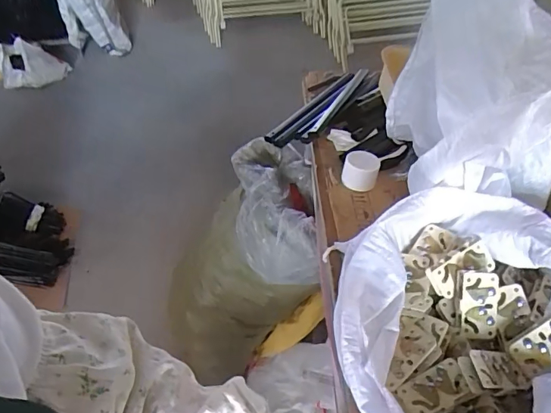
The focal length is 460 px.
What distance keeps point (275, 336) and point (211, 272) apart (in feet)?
1.019

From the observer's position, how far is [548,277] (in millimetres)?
567

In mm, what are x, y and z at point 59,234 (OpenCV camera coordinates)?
(-980, 129, 2084)

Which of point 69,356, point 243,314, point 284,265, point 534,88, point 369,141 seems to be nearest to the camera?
point 69,356

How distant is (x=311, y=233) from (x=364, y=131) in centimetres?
30.1

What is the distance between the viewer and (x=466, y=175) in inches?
23.03

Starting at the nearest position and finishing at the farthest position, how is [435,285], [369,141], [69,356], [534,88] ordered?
[69,356] < [534,88] < [435,285] < [369,141]

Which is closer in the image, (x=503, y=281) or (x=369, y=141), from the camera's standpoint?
(x=503, y=281)

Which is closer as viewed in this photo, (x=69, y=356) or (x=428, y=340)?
(x=69, y=356)

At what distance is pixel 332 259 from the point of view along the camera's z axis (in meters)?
0.738

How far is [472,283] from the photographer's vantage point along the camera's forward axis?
54.6 cm

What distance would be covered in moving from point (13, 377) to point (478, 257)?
514mm

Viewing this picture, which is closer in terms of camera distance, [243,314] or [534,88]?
[534,88]

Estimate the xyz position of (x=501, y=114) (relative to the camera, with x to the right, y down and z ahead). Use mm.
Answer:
(254, -103, 517)

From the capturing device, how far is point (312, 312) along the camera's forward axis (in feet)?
4.766

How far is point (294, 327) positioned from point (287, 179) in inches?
18.82

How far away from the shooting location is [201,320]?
4.538ft

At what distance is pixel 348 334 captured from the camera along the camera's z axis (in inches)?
21.33

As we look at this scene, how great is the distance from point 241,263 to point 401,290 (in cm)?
78.8

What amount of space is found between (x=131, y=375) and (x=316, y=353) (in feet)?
3.596

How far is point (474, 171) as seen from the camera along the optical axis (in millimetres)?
580

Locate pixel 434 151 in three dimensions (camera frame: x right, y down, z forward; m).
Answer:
(0.197, -0.068, 0.571)

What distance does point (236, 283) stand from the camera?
4.262 feet
